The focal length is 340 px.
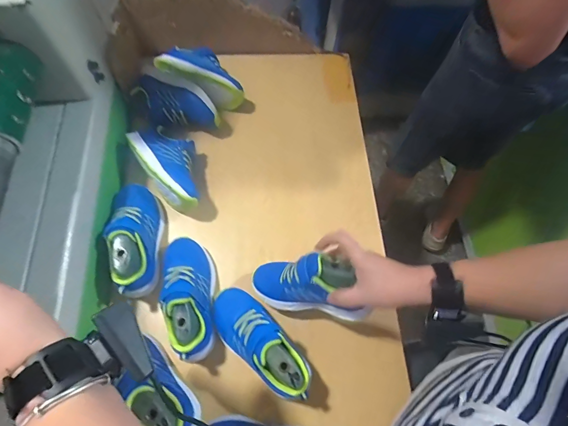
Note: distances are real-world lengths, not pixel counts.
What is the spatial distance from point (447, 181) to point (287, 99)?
106.0 cm

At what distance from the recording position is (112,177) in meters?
0.599

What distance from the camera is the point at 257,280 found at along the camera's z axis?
0.540 m

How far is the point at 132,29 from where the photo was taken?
0.701 metres

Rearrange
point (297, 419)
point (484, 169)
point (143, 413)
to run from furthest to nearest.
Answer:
point (484, 169), point (297, 419), point (143, 413)

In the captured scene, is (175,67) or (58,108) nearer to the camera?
(58,108)

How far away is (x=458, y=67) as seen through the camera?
0.673 m

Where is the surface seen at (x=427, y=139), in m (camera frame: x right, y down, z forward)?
(0.349, -0.178, 0.827)

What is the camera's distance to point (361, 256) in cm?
46.4

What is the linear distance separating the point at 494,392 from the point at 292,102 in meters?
0.612

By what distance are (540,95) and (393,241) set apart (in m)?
0.759

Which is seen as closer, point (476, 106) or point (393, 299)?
point (393, 299)

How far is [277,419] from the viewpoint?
1.647 feet

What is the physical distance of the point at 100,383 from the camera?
26.3cm

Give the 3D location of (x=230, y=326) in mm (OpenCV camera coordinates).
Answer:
(-79, 169, 505)

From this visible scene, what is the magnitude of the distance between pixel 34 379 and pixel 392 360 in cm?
48.0

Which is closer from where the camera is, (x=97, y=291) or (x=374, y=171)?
(x=97, y=291)

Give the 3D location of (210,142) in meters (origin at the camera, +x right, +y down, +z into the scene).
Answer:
(-0.145, -0.139, 0.674)

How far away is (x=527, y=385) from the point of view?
227mm

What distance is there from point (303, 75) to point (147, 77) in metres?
0.315

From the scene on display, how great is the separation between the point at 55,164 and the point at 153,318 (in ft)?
0.909

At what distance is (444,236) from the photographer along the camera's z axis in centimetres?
128.8

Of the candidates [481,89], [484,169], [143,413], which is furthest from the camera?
[484,169]
